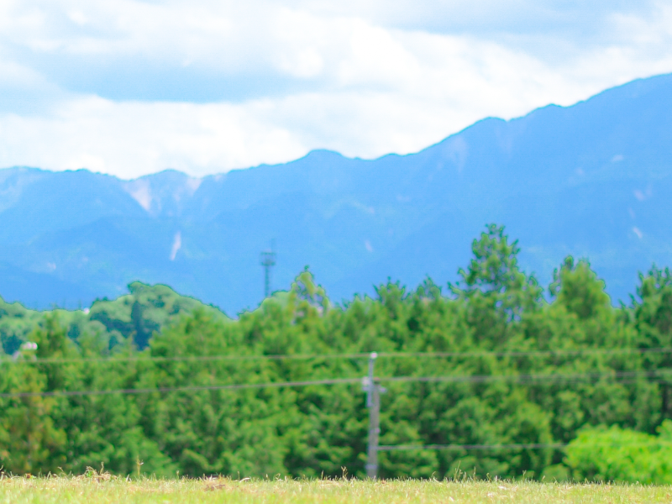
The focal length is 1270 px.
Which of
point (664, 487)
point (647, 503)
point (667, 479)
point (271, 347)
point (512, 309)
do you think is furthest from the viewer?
point (512, 309)

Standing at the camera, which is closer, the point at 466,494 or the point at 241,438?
the point at 466,494

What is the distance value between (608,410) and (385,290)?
1848 cm

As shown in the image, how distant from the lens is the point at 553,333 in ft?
216

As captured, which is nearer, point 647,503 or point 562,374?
point 647,503

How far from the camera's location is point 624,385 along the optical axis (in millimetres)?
62094

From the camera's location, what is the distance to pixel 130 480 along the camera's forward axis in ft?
28.3

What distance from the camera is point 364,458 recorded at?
2079 inches

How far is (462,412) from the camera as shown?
2138 inches

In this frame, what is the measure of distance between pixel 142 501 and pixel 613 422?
5612 centimetres

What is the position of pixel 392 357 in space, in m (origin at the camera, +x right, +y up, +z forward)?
(2.41, -4.59, 56.34)

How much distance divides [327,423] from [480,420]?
634 cm

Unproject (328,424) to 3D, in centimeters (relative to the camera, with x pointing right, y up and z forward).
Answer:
(-36, -730, 5442)

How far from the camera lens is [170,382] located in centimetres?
5818

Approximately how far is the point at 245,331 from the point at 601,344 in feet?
60.5

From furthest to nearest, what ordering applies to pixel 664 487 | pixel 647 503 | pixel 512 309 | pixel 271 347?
pixel 512 309 → pixel 271 347 → pixel 664 487 → pixel 647 503

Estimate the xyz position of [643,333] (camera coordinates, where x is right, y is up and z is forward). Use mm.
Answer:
(15582, -4212, 68457)

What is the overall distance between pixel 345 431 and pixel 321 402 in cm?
469

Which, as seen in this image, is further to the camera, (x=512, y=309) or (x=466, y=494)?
(x=512, y=309)

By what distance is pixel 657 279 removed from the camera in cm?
7733

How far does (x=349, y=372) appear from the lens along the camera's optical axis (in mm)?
59261

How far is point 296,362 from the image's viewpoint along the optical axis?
60.3 m

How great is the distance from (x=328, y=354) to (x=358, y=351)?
2.76 meters
